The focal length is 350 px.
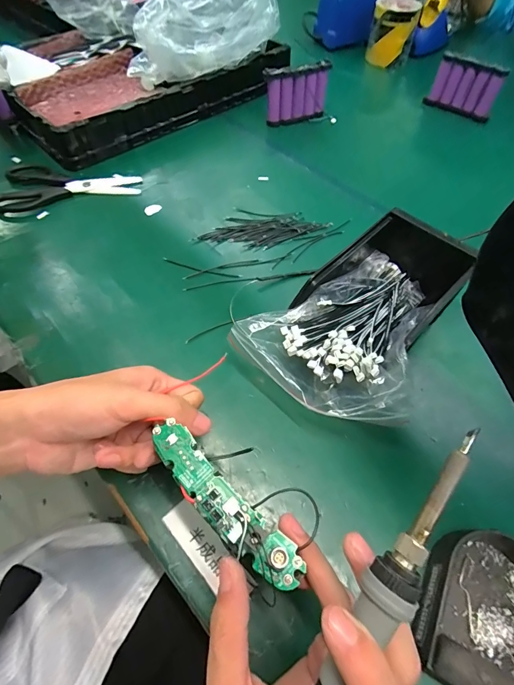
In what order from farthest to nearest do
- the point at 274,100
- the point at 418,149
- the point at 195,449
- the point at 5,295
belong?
the point at 418,149 → the point at 274,100 → the point at 5,295 → the point at 195,449

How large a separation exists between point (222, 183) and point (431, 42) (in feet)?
2.25

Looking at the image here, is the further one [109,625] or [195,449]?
[109,625]

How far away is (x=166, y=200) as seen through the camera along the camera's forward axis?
1.637ft

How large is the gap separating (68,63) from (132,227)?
435 mm

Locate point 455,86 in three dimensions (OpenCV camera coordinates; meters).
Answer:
(0.357, -0.459, 0.633)

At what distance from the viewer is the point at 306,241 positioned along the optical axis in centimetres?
45.6

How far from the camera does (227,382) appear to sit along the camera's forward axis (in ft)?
1.13

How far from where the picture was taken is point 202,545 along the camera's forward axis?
0.866ft

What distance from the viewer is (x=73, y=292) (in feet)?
1.30

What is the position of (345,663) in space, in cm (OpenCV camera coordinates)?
(3.2, 11.6, 12.7)

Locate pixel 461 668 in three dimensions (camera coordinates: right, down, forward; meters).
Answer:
(0.119, 0.189, 0.205)

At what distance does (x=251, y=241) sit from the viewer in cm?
45.5

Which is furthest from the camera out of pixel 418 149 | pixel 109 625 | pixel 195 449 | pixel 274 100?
pixel 418 149

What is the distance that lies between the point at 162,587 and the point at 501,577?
0.30 meters

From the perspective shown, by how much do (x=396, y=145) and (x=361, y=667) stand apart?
73.1 centimetres

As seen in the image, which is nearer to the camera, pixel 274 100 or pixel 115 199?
pixel 115 199

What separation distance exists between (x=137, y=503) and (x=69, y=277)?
0.897 feet

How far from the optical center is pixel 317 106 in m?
0.63

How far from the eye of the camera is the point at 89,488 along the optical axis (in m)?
1.04

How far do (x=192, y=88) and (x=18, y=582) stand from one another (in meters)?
0.73

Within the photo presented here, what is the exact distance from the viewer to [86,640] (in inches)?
12.60

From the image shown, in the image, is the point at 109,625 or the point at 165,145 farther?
the point at 165,145
